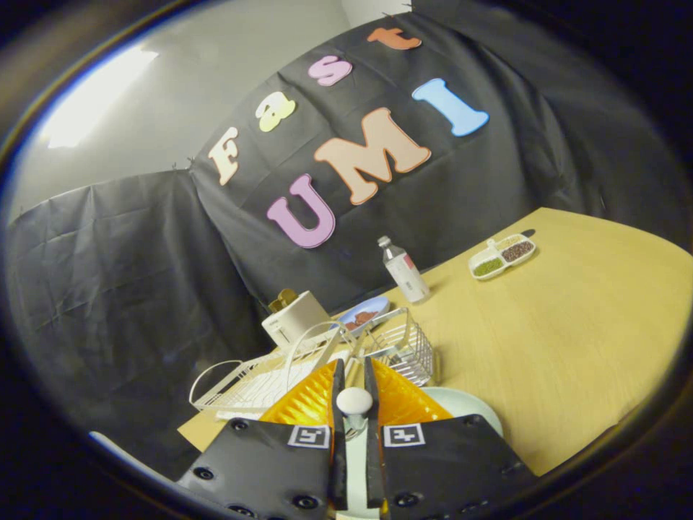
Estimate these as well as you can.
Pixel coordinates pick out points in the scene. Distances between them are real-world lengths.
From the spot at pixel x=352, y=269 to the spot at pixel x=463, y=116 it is 83.0 cm.
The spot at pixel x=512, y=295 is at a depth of 30.9 cm.
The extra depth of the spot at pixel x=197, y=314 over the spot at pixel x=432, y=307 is 44.6 cm.
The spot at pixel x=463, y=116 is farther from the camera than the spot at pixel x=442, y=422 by 53.2 cm.
